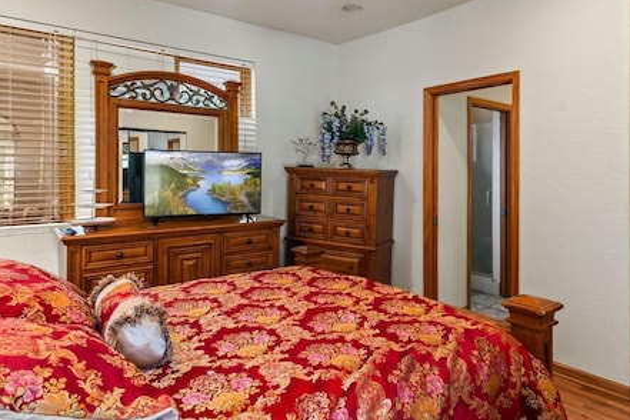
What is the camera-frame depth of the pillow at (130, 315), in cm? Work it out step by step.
Edges: (98, 282), (166, 363)
True size across the line of sight ≈ 33.7 cm
Size in pixels = √((166 - 98)² + (363 - 282)²) = 106 px
Focal length ≈ 430 px
Depth = focal length × true size / size in pixels = 430 × 33.7 / 106 = 136.7 cm
